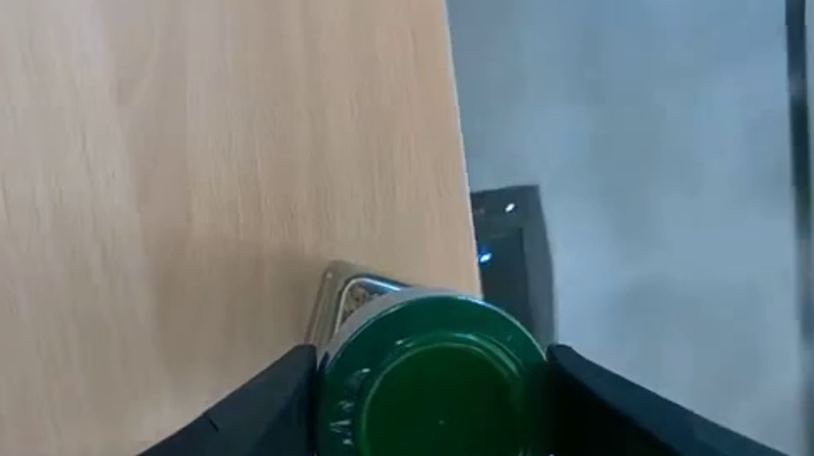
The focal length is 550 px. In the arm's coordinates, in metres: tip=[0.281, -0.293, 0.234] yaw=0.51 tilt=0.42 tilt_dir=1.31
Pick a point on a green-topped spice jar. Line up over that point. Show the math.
Green-topped spice jar: pixel (432, 411)
Where the gripper would land: (432, 367)
Error right in the picture ~ -0.006 m
Error up in the picture ~ -0.004 m
Picture right, in the arm's axes = (cos(yaw), sin(yaw)) = (cos(0.51), sin(0.51)) = (0.873, 0.488)
Picture up, in the arm's axes = (-sin(yaw), cos(yaw)) = (-0.488, 0.873)
Move = error right * picture right + error up * picture up = -0.006 * (0.873, 0.488) + (-0.004) * (-0.488, 0.873) = (-0.003, -0.006) m
Goal = tip + move = (0.281, -0.293) + (-0.003, -0.006) = (0.278, -0.299) m
Distance to move = sqrt((-0.003)**2 + (-0.006)**2) = 0.007 m
Lined up before moving (within 0.02 m)? 0.007 < 0.02, so yes
